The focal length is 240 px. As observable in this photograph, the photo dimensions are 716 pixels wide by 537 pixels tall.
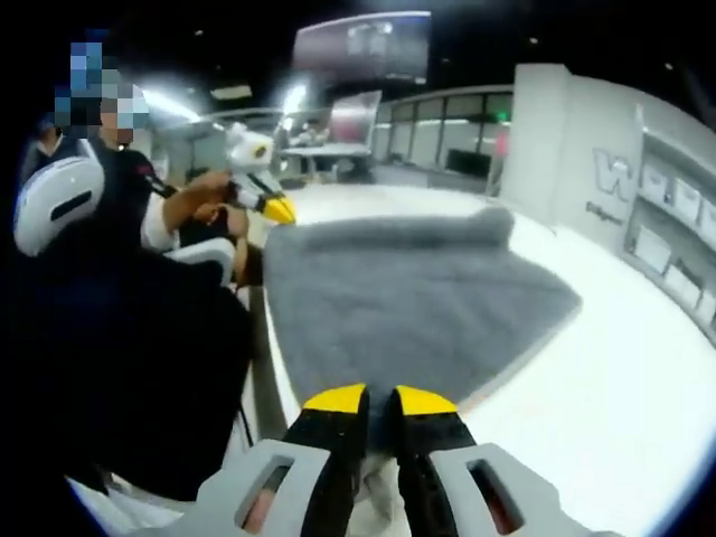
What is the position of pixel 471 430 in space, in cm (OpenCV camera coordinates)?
(5.8, 8.8, 11.0)

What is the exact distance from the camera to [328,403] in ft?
0.290

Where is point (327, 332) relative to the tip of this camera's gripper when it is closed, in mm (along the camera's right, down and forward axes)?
(-41, -20, 26)

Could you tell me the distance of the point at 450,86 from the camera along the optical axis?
3180 mm

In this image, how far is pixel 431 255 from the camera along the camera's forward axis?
279mm

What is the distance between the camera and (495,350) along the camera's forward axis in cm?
15.3

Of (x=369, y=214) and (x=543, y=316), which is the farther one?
(x=369, y=214)

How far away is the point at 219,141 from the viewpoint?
12.143ft

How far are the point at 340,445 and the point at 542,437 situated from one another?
13.2 centimetres

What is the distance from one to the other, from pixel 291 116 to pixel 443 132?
3192 millimetres

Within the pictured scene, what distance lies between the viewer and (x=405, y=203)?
0.620 meters

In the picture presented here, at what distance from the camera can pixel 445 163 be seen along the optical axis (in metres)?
3.490

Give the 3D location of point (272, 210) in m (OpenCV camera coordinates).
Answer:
(-0.144, -0.099, 0.313)

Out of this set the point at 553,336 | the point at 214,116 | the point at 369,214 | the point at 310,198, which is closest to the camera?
the point at 553,336

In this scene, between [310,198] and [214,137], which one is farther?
[214,137]

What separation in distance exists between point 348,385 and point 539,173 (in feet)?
9.630

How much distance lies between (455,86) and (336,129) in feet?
13.049

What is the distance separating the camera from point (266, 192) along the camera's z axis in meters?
0.332

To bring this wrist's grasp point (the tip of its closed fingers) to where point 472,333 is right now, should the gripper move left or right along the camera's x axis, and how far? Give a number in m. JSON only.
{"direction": "right", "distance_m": 0.064}

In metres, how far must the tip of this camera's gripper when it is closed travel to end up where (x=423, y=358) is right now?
0.025

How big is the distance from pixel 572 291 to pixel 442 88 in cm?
494.2

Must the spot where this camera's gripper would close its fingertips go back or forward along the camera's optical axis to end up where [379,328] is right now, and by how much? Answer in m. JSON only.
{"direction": "forward", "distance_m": 0.033}

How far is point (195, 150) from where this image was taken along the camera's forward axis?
3569 mm

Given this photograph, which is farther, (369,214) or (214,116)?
(214,116)

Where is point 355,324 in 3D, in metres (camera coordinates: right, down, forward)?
(-0.012, 0.032, 0.161)

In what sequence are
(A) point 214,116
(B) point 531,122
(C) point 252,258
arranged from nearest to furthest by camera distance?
(C) point 252,258 → (B) point 531,122 → (A) point 214,116

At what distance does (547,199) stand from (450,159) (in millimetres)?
1865
